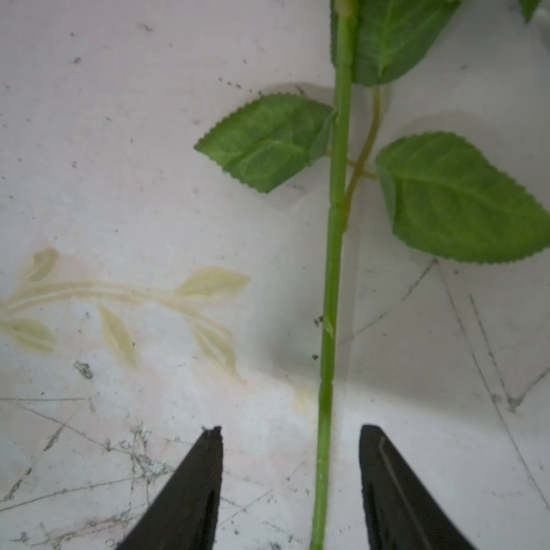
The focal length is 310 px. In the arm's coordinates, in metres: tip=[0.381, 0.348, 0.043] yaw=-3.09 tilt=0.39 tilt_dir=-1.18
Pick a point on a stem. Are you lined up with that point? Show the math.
Stem: pixel (336, 195)
Going straight down, the gripper lands at: (298, 402)
Offset right in the image ≈ 0.013 m
Offset up in the image ≈ 0.072 m
Image right, in the arm's axes = (cos(yaw), sin(yaw)) = (cos(-3.09), sin(-3.09)) = (-0.999, -0.052)
Image up, in the arm's axes = (-sin(yaw), cos(yaw)) = (0.052, -0.999)
Move = offset right · image right + offset up · image up = 0.013 · (-0.999, -0.052) + 0.072 · (0.052, -0.999) = (-0.009, -0.073) m
New position = tip + move = (0.381, 0.348) + (-0.009, -0.073) = (0.372, 0.275) m
Length of the move = √((-0.009)² + (-0.073)²) = 0.074 m
Lined up (within 0.02 m)? 0.074 ≥ 0.02, so no
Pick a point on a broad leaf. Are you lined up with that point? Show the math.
Broad leaf: pixel (462, 212)
Going straight down, the gripper lands at: (298, 402)
Offset right in the image ≈ 0.047 m
Offset up in the image ≈ 0.066 m
Image right, in the arm's axes = (cos(yaw), sin(yaw)) = (cos(-3.09), sin(-3.09)) = (-0.999, -0.052)
Image up, in the arm's axes = (-sin(yaw), cos(yaw)) = (0.052, -0.999)
Move = offset right · image right + offset up · image up = 0.047 · (-0.999, -0.052) + 0.066 · (0.052, -0.999) = (-0.044, -0.068) m
New position = tip + move = (0.381, 0.348) + (-0.044, -0.068) = (0.337, 0.280) m
Length of the move = √((-0.044)² + (-0.068)²) = 0.081 m
Lined up (within 0.02 m)? 0.081 ≥ 0.02, so no
